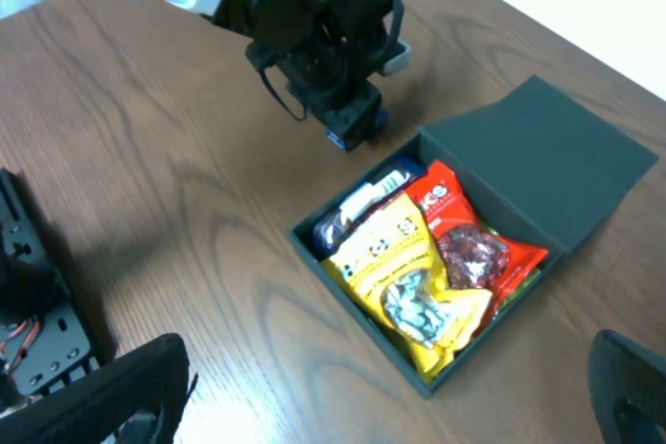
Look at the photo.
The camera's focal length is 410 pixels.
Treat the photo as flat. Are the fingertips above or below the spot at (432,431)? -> above
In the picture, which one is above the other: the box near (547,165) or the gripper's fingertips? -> the box near (547,165)
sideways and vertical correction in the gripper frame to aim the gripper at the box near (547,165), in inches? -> 7.6 inches right; 3.1 inches down
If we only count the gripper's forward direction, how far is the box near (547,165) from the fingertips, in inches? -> 15.5 inches
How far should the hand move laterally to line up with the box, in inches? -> 7.6 inches right
